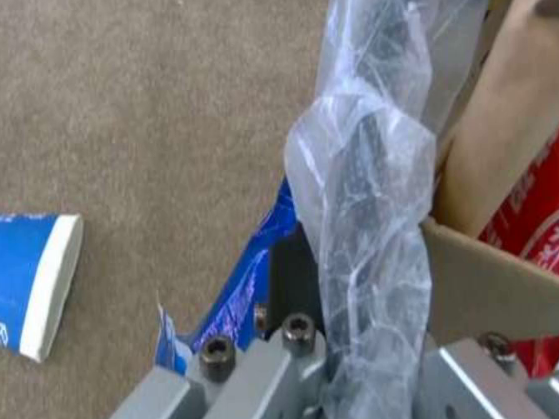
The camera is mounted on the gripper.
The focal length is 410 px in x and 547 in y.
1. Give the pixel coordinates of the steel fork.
The camera can't see the steel fork from here.
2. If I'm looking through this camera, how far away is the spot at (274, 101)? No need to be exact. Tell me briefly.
About 20 in.
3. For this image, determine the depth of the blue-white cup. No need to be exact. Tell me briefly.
15 in or so.
